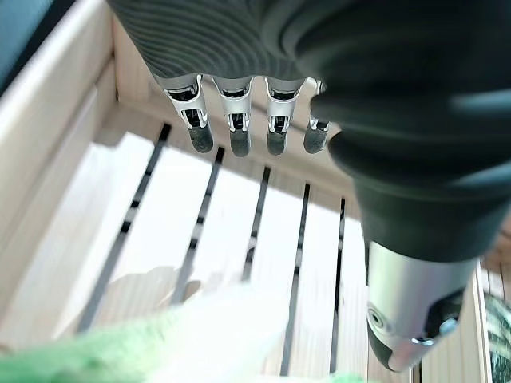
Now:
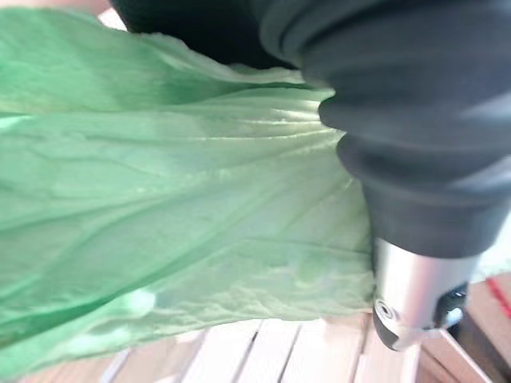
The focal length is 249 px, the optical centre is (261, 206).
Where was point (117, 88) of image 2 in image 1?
out of view
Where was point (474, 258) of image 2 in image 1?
on the gripper
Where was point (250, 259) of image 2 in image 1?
out of view
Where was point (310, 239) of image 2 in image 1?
out of view
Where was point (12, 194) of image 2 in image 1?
out of view
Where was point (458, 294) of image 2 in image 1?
on the gripper
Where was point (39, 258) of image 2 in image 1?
out of view
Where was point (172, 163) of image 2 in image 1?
out of view
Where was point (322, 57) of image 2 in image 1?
on the gripper
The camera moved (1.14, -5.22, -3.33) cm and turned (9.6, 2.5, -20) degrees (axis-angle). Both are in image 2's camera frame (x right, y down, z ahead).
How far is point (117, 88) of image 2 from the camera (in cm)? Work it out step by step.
In image 1: out of view, so can't triangulate
Depth ≈ 9.8 cm
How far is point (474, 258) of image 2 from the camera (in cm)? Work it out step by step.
In image 1: it moves with the camera, so can't triangulate
Depth ≈ 7.3 cm
